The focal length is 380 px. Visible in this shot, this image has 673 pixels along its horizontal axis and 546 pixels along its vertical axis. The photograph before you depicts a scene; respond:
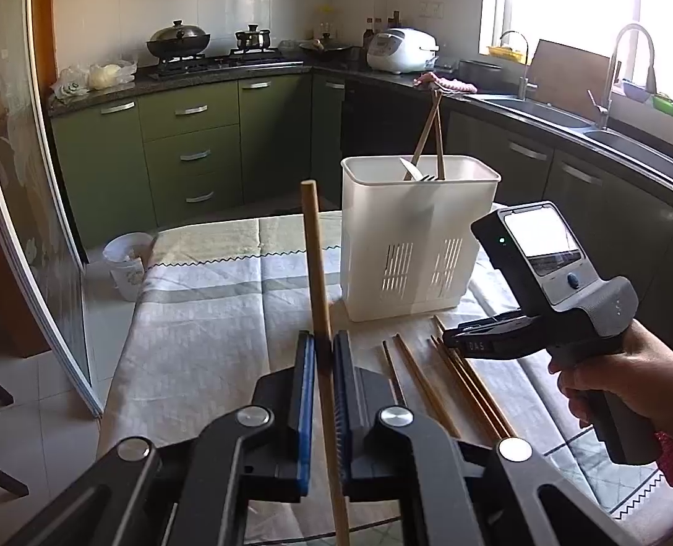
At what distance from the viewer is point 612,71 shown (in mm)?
924

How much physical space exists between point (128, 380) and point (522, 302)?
34.4 cm

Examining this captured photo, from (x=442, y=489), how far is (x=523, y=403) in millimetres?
311

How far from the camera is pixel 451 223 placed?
0.342 meters

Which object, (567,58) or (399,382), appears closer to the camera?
(399,382)

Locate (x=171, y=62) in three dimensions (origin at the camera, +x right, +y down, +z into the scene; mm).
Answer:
(-821, -1046, 1563)

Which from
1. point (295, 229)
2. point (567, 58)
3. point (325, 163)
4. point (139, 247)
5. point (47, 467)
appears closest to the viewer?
point (295, 229)

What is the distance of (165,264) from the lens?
461 mm

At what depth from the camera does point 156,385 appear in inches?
12.41

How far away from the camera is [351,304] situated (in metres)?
0.384

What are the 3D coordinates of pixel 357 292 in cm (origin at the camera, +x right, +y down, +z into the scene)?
(2.0, 1.9, 37.4)

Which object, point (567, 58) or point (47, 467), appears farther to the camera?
point (567, 58)

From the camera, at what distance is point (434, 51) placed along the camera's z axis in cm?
153.3

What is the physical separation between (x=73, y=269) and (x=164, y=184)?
1.942 ft

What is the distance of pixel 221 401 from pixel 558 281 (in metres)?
0.287

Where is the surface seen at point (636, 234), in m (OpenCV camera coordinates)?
(0.771, -0.084, 0.747)

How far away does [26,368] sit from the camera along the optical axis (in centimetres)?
106.5

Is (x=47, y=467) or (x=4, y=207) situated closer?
(x=4, y=207)

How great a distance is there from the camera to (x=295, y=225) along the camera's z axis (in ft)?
1.828

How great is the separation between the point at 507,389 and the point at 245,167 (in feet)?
5.769

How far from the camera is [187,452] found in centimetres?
7.4

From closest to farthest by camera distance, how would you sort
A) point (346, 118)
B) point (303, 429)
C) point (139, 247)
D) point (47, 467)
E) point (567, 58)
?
point (303, 429)
point (47, 467)
point (567, 58)
point (139, 247)
point (346, 118)

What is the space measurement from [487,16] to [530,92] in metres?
0.494
